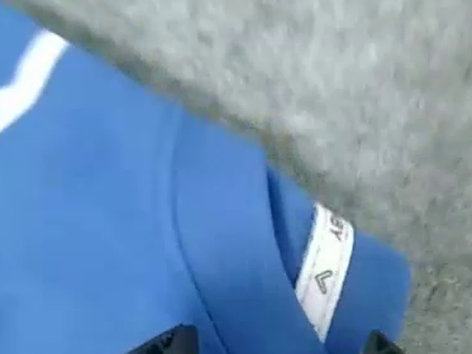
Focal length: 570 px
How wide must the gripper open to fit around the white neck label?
1.1 centimetres
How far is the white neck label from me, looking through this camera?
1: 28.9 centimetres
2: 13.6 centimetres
2
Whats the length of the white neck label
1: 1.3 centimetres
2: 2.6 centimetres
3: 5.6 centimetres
2
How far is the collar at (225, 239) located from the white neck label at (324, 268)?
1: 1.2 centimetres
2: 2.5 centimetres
2
